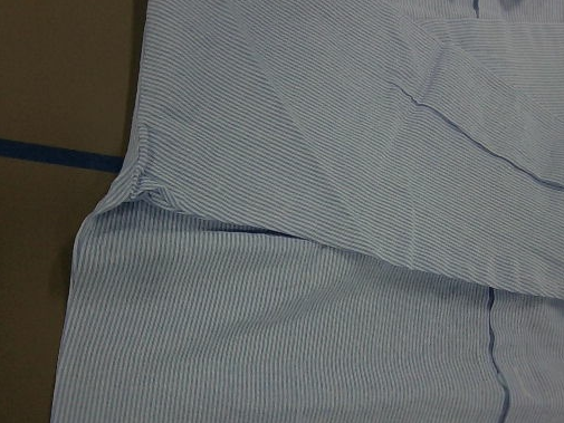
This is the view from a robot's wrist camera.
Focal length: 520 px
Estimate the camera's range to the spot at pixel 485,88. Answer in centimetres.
39.0
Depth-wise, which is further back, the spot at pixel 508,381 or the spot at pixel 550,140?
spot at pixel 550,140
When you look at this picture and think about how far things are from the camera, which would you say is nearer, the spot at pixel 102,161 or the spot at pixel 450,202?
spot at pixel 102,161
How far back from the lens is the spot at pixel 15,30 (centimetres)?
30.0
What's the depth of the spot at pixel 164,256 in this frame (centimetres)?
29.3
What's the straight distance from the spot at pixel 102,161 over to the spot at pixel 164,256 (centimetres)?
6.6
